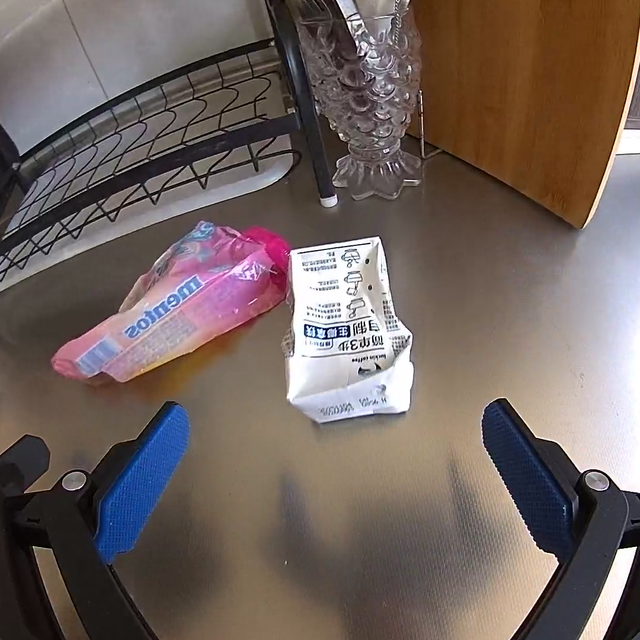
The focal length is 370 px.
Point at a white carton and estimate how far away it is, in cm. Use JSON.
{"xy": [348, 349], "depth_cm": 15.8}
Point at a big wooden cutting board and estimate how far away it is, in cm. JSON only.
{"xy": [532, 36], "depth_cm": 13.4}
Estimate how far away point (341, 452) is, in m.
0.15
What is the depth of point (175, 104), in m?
0.34
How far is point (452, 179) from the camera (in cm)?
24.3
